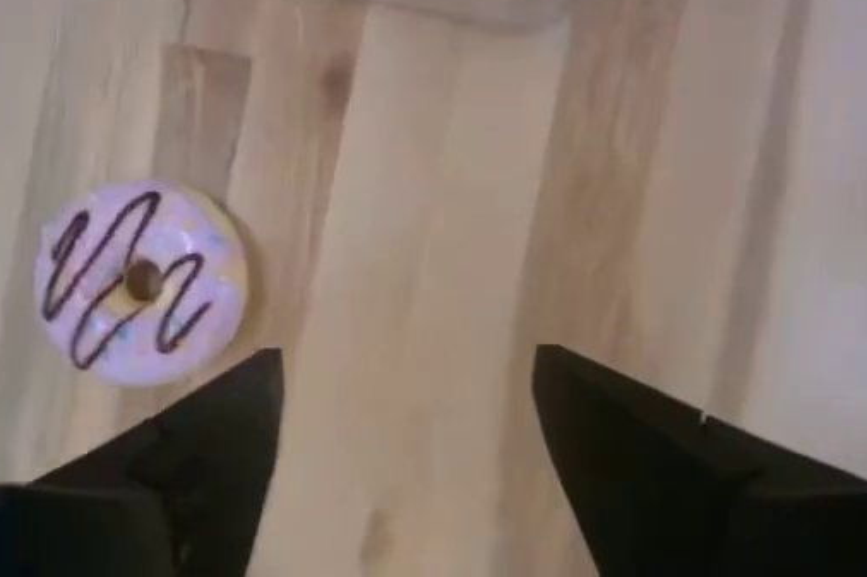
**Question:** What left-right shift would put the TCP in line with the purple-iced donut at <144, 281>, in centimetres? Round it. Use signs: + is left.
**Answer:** 10

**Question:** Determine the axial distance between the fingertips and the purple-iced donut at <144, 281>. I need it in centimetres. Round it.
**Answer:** 11

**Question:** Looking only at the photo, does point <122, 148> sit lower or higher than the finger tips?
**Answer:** higher

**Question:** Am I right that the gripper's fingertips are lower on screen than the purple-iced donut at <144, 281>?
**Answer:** yes

